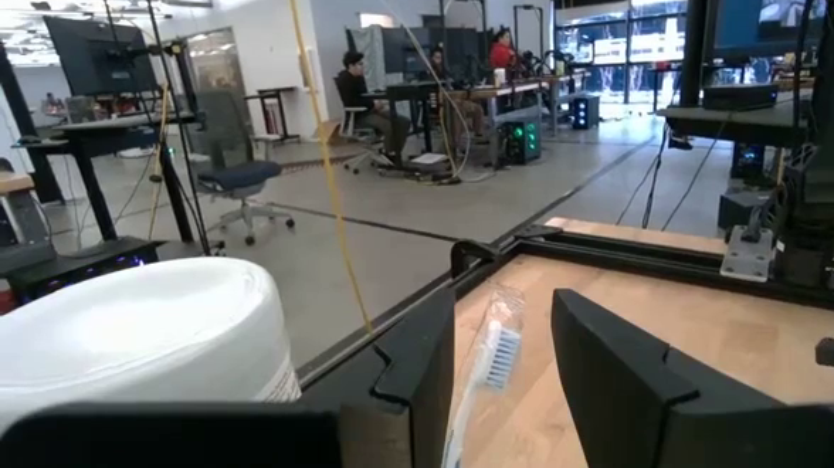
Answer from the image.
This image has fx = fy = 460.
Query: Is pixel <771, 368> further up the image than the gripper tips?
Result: No
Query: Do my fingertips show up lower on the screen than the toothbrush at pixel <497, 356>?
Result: No
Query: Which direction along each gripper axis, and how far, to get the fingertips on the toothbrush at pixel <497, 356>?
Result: Right 0.8 cm / down 7.3 cm / forward 8.1 cm
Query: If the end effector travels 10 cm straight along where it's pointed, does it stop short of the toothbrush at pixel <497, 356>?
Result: No
